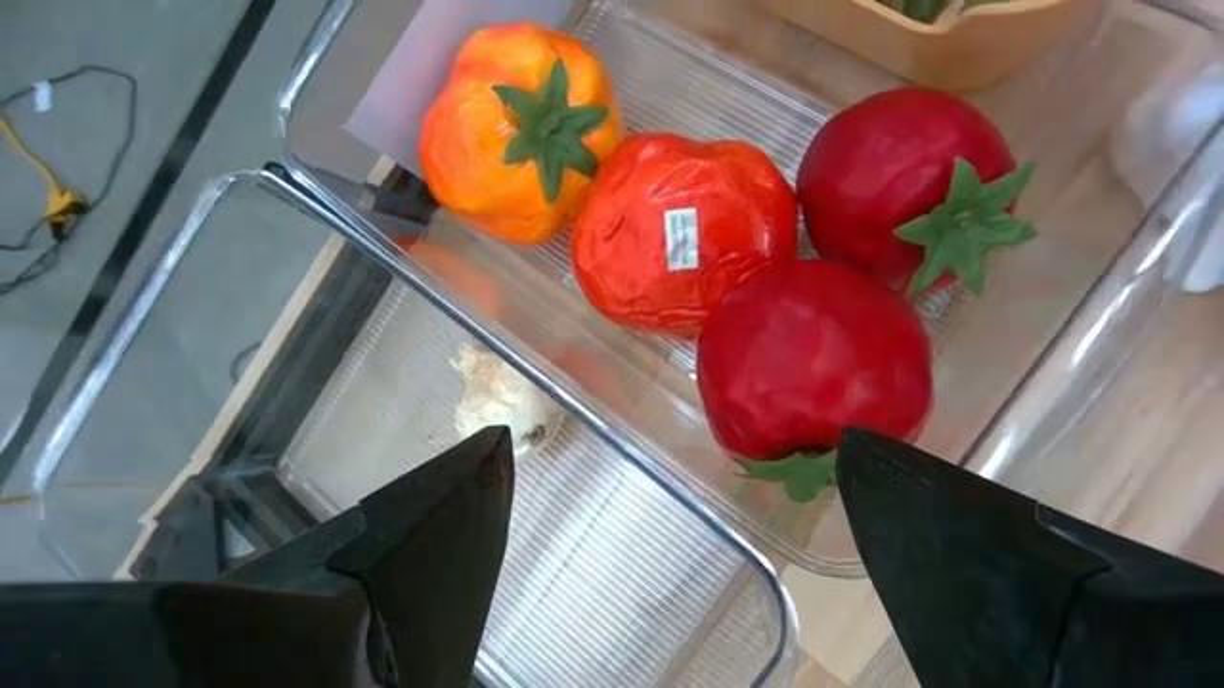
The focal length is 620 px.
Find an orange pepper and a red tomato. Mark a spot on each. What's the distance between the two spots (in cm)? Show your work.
Orange pepper: at (521, 130), depth ≈ 21.8 cm
Red tomato: at (685, 222), depth ≈ 20.2 cm
Offset in the image plane ≈ 6.6 cm
Depth offset = 21.8 - 20.2 = 1.6 cm
Straight-line distance = √(offset in the image plane² + depth offset²) = √(6.6² + 1.6²) = 6.8 cm
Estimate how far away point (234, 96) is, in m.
1.450
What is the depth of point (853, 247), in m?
0.197
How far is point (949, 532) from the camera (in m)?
0.075
